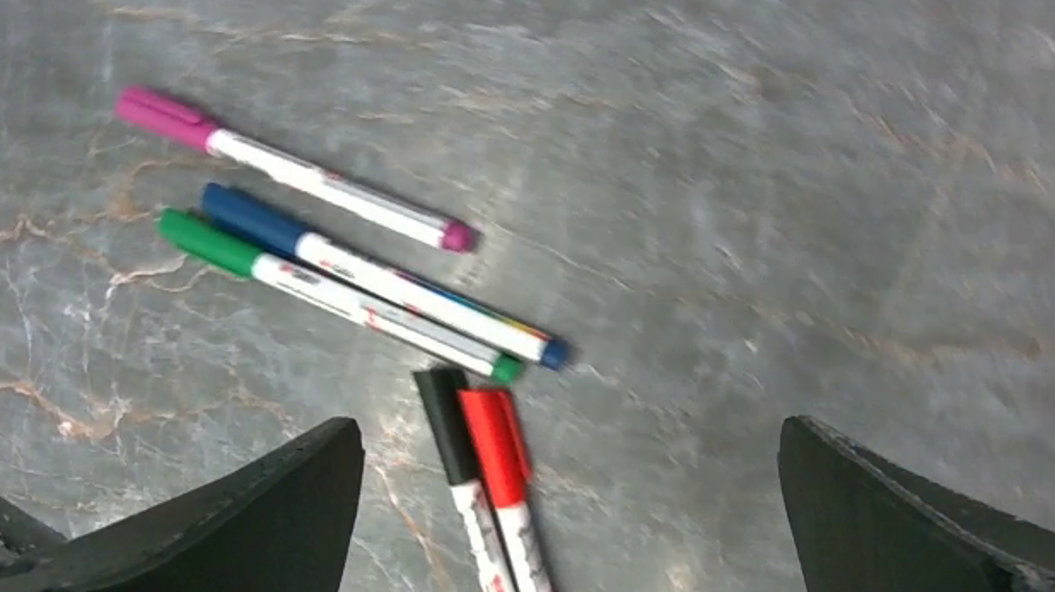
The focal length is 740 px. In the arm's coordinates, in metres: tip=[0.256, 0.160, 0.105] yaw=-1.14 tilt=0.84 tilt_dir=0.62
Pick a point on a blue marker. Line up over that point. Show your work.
Blue marker: pixel (241, 215)
Going straight down, the gripper lands at: (635, 380)
Error right in the picture ≈ -0.136 m
Error up in the picture ≈ 0.057 m
Picture right, in the arm's axes = (cos(yaw), sin(yaw)) = (cos(-1.14), sin(-1.14)) = (0.418, -0.909)
Picture up, in the arm's axes = (-sin(yaw), cos(yaw)) = (0.909, 0.418)
Move = error right * picture right + error up * picture up = -0.136 * (0.418, -0.909) + 0.057 * (0.909, 0.418) = (-0.005, 0.147) m
Goal = tip + move = (0.256, 0.160) + (-0.005, 0.147) = (0.251, 0.307) m
Length of the move = sqrt((-0.005)^2 + 0.147^2) = 0.147 m
Already lined up (within 0.02 m)? 0.147 >= 0.02, so no
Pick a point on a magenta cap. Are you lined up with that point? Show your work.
Magenta cap: pixel (156, 113)
Going straight down, the gripper lands at: (635, 380)
Error right in the picture ≈ -0.169 m
Error up in the picture ≈ 0.094 m
Picture right, in the arm's axes = (cos(yaw), sin(yaw)) = (cos(-1.14), sin(-1.14)) = (0.418, -0.909)
Picture up, in the arm's axes = (-sin(yaw), cos(yaw)) = (0.909, 0.418)
Move = error right * picture right + error up * picture up = -0.169 * (0.418, -0.909) + 0.094 * (0.909, 0.418) = (0.015, 0.193) m
Goal = tip + move = (0.256, 0.160) + (0.015, 0.193) = (0.271, 0.353) m
Length of the move = sqrt(0.015^2 + 0.193^2) = 0.194 m
Lined up (within 0.02 m)? 0.194 >= 0.02, so no
